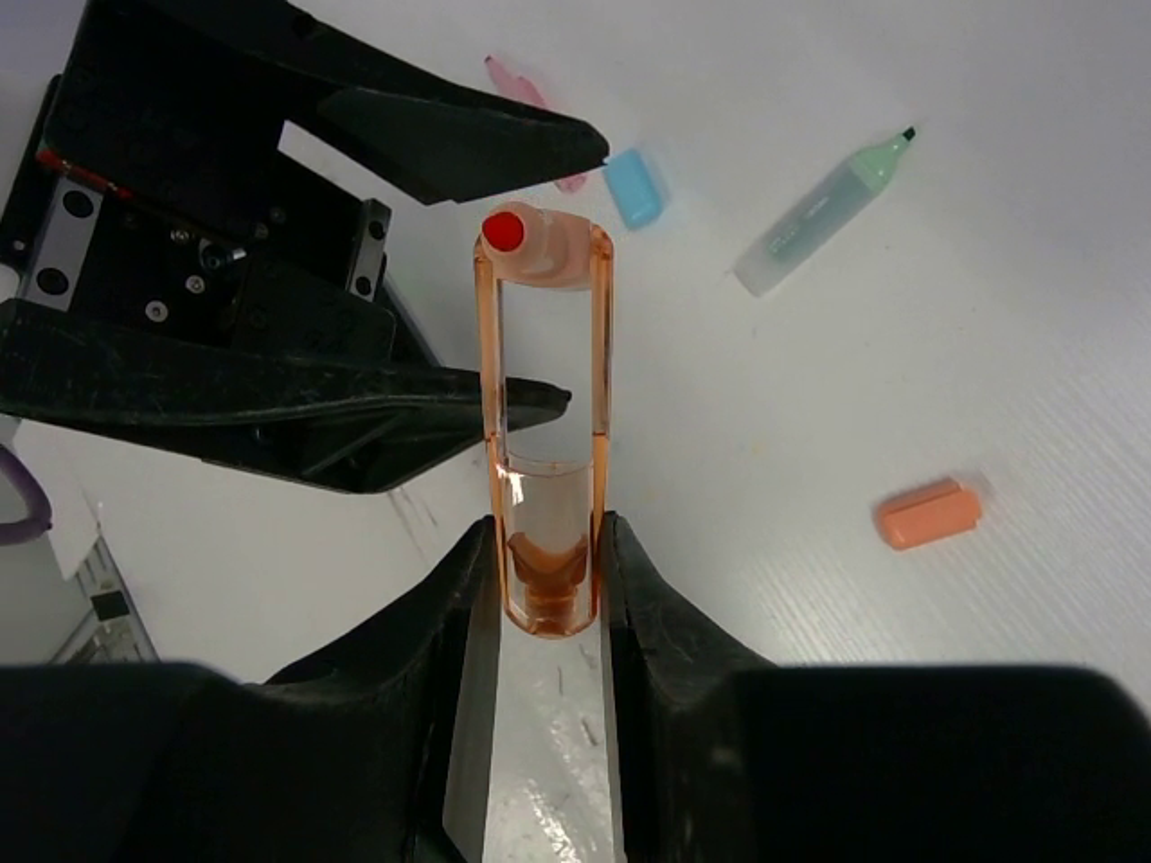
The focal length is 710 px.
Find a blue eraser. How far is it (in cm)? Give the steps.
Position in the image: (630, 180)
Edge pixels: (617, 157), (648, 222)
Apparent size = √((648 - 617)² + (222 - 157)²) = 72 px
Actual size ≈ 4.1 cm
Distance = focal length × actual size / apparent size = 710 × 4.1 / 72 = 40.4 cm
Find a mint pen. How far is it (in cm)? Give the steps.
Position in the image: (865, 175)
Edge pixels: (813, 190), (845, 225)
Apparent size = √((845 - 813)² + (225 - 190)²) = 47 px
Actual size ≈ 2.4 cm
Distance = focal length × actual size / apparent size = 710 × 2.4 / 47 = 36.3 cm
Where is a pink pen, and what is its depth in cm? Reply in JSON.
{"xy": [517, 85], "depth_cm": 44.6}
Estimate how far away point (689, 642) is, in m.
0.083
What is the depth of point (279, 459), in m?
0.194
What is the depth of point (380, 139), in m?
0.199
